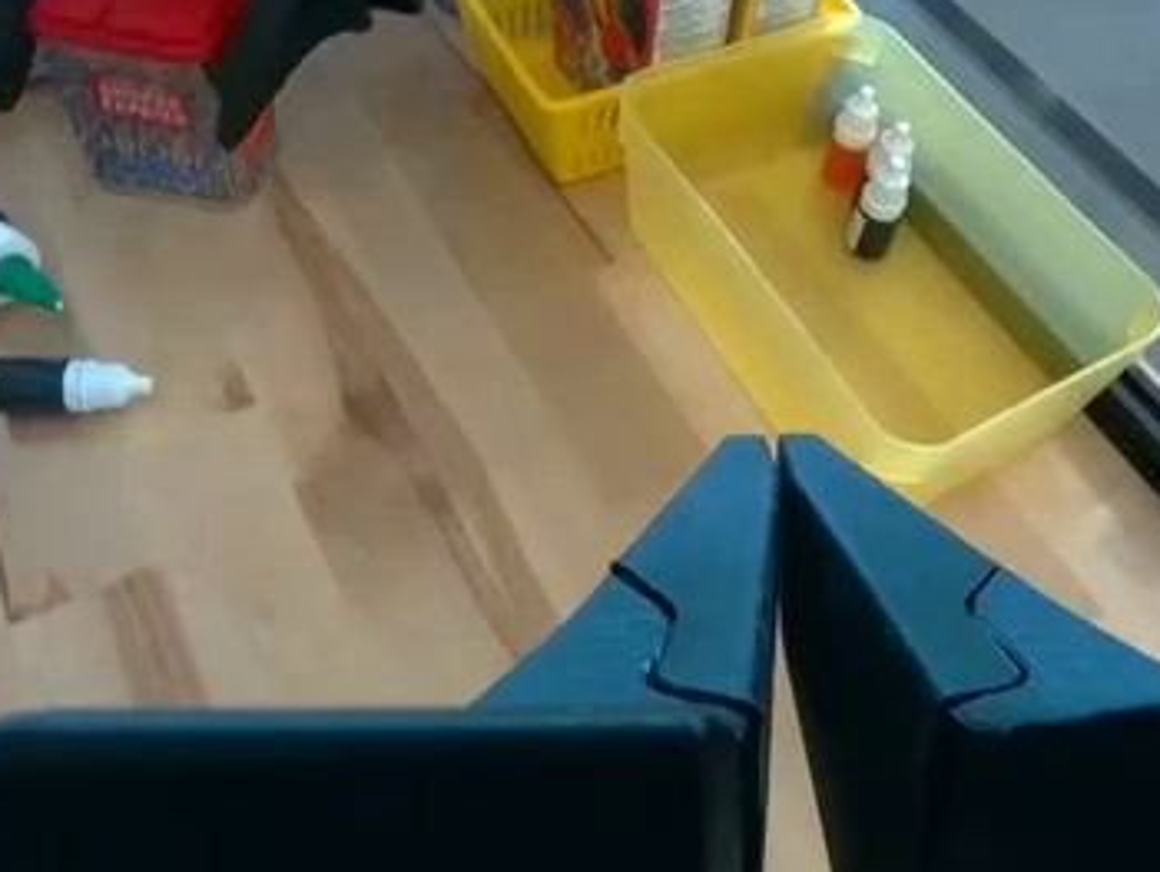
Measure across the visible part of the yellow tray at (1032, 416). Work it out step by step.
Real span ≈ 13.9 cm
Opposite edges: (733, 372), (984, 121)
Span in the image = √((984 − 733)² + (372 − 121)²) = 355 px
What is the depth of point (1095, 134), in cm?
183.9
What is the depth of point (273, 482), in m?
0.354
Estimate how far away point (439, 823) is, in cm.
3.5
